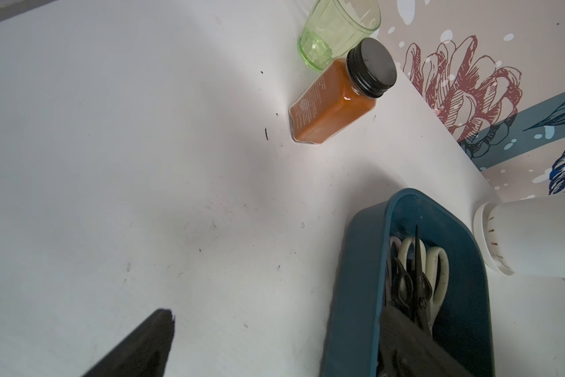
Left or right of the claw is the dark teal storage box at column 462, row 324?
Right, I think.
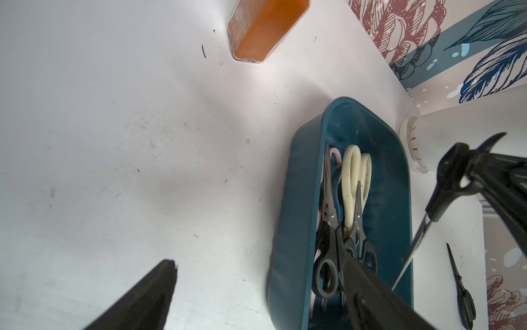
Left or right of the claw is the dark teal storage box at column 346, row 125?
Right, I think.
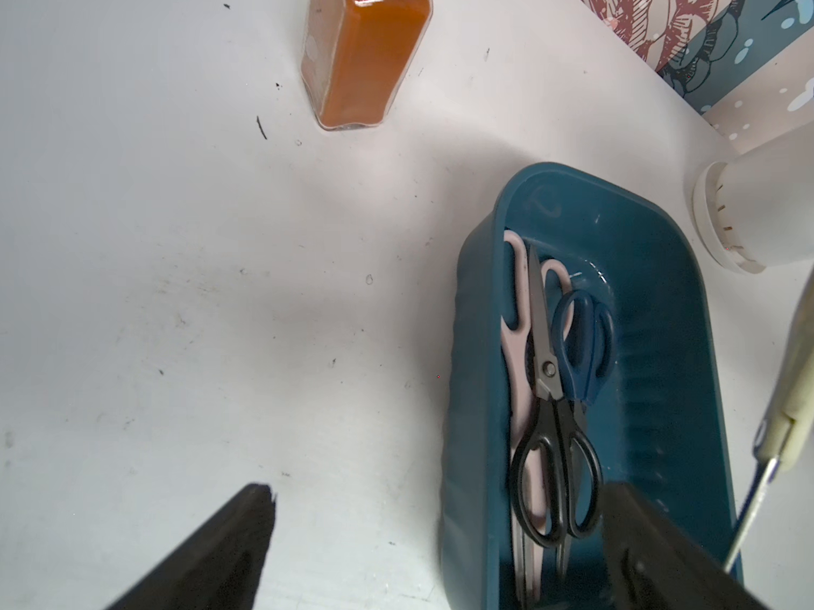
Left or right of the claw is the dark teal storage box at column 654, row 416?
Right, I think.
